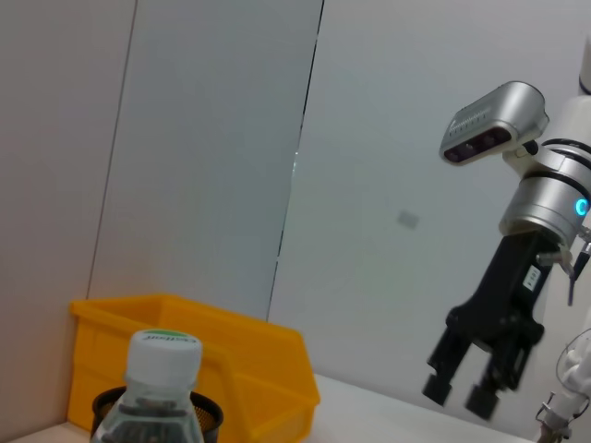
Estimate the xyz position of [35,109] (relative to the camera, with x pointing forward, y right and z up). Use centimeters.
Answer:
(46.9, -20.9, 9.5)

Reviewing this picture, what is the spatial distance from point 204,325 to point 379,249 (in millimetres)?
334

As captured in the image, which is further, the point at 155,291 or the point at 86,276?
the point at 155,291

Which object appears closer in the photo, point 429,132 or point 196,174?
point 196,174

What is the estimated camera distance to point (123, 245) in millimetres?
589

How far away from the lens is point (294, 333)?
1.924 ft

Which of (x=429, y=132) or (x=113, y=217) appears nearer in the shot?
(x=113, y=217)

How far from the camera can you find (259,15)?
754 mm

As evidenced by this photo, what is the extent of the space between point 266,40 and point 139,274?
0.373 m

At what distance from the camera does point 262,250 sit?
2.860ft

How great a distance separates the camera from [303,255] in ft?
2.973

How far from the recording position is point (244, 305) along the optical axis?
0.847 metres

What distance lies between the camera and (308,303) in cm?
90.1

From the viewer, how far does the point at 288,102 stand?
869 millimetres

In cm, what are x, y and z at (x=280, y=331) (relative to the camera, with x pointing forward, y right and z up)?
(59.1, -1.0, -11.3)

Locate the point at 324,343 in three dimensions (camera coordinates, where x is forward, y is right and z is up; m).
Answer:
(0.889, 0.056, -0.189)

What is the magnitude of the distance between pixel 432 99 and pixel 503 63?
105mm

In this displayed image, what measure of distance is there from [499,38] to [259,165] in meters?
0.379

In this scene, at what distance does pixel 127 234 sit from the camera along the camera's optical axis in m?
0.592

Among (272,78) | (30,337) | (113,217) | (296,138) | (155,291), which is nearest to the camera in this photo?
(30,337)

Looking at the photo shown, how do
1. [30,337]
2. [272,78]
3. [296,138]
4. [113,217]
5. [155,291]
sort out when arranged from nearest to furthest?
[30,337] < [113,217] < [155,291] < [272,78] < [296,138]

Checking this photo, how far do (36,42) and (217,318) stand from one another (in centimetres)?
32.4

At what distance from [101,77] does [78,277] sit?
0.621ft
